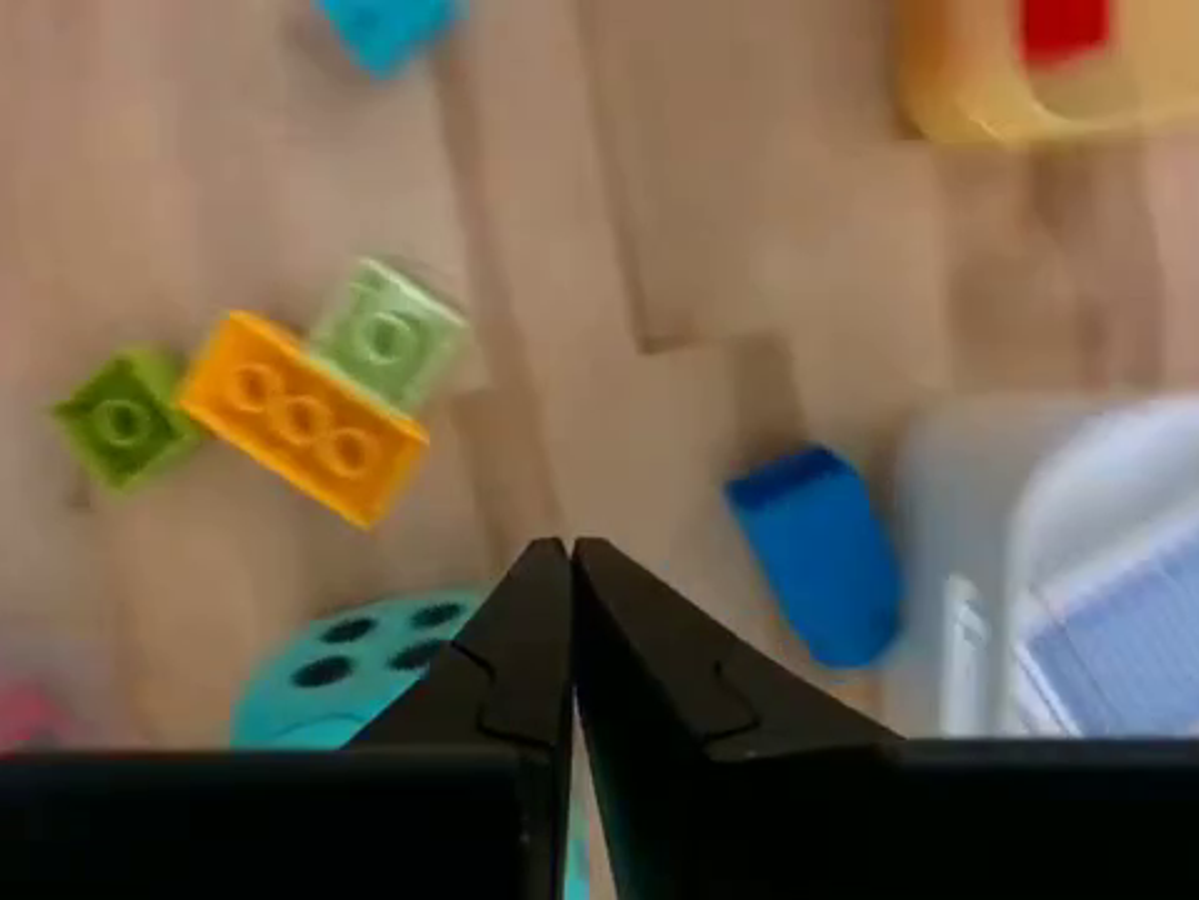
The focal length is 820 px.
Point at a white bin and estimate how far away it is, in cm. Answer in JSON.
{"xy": [1110, 576], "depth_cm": 22.6}
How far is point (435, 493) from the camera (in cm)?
25.0
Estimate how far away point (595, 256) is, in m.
0.23
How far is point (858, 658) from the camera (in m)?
0.22
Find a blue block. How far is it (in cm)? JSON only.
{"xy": [818, 551], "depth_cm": 21.3}
